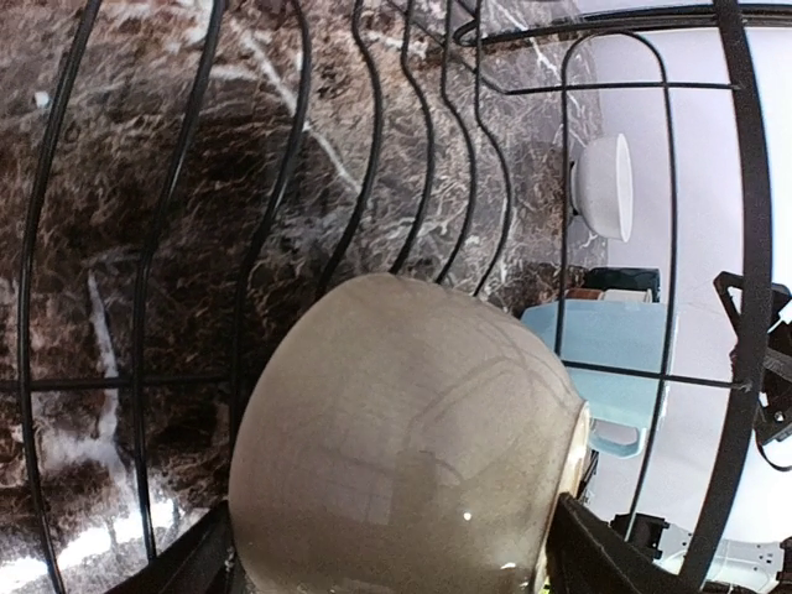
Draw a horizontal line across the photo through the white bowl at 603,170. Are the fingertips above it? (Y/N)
N.
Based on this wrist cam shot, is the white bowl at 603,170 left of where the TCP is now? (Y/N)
N.
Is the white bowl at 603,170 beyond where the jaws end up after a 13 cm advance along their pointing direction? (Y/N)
Y.
